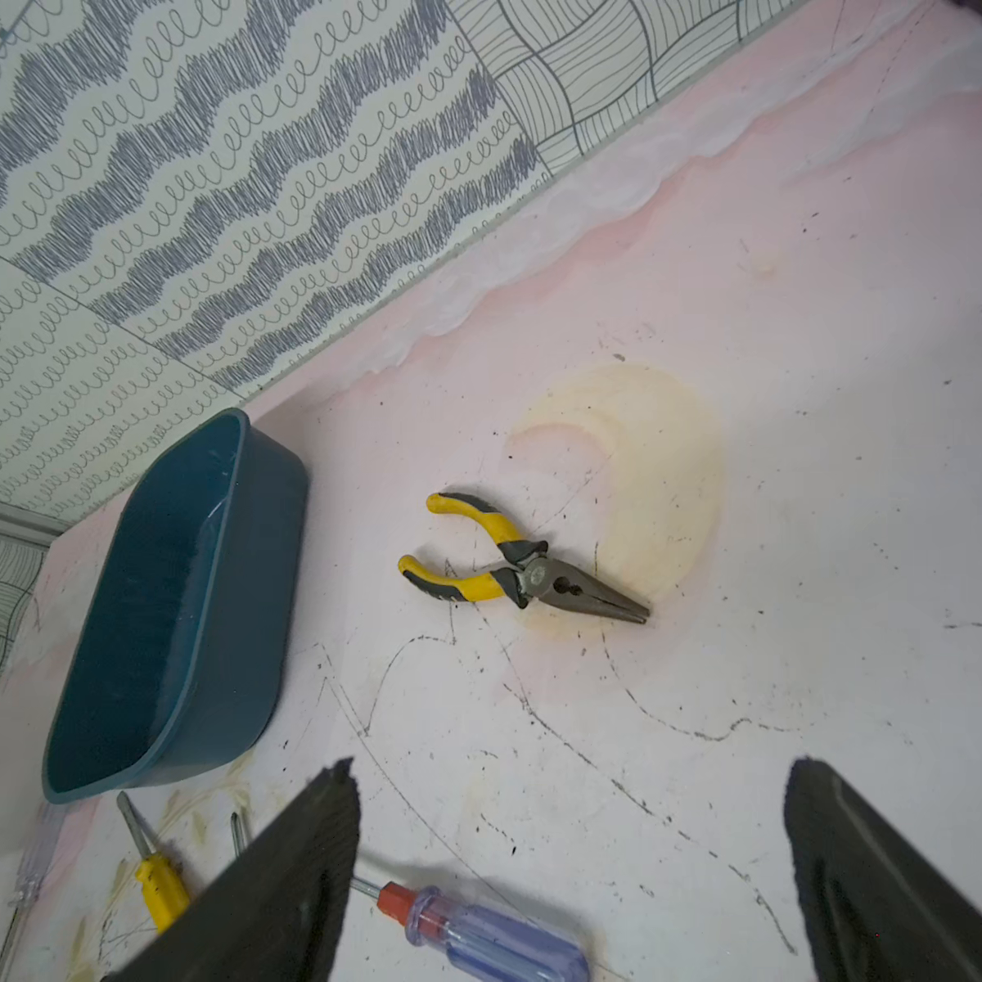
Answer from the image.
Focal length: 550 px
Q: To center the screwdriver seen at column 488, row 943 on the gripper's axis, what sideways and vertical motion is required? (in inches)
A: It's 1.2 in left and 6.3 in down.
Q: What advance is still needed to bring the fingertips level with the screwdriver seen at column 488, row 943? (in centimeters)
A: The screwdriver seen at column 488, row 943 is 5.5 cm ahead.
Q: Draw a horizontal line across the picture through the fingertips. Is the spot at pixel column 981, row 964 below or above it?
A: The spot at pixel column 981, row 964 appears below the fingertips in the picture.
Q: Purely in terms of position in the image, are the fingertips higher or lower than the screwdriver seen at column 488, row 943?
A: The fingertips are higher in the image.
